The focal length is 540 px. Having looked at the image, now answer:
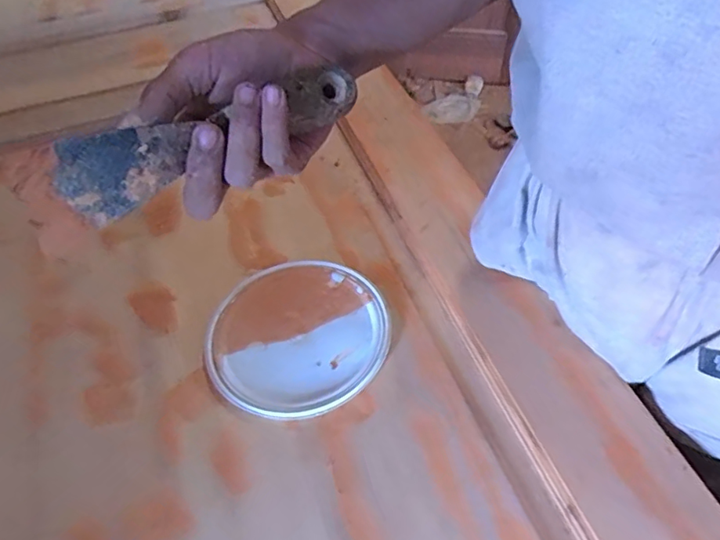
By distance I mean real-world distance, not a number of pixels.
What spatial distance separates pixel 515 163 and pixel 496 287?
13.7 cm

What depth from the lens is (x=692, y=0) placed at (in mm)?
196

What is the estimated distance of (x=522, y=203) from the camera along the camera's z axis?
1.484 ft

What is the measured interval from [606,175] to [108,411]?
0.461 meters

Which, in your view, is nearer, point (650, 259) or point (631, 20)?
point (631, 20)

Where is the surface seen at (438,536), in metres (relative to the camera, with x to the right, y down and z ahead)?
(0.060, 0.205, 0.412)

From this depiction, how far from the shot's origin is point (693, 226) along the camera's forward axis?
27.1 cm

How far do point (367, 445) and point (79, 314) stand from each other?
33.7 cm

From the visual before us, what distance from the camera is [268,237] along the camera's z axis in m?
0.621

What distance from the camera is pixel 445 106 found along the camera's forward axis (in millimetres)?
2287

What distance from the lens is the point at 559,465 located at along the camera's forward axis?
43.6 cm

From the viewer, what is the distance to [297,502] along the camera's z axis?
0.435 metres

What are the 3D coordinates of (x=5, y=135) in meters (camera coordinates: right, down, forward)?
(-0.505, -0.191, 0.789)

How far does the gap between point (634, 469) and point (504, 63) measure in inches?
91.26

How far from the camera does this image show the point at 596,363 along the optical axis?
0.488 m

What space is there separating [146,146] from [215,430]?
0.290m

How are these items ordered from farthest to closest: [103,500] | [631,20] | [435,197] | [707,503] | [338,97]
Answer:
[435,197], [103,500], [707,503], [338,97], [631,20]

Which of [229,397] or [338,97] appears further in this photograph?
[229,397]

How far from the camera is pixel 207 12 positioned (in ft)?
3.426

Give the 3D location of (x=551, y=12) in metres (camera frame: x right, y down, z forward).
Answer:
(0.088, -0.118, 0.245)

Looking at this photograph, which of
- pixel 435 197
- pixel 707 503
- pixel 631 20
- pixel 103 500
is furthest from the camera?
pixel 435 197

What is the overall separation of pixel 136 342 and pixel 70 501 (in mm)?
155

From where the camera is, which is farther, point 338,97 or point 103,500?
point 103,500
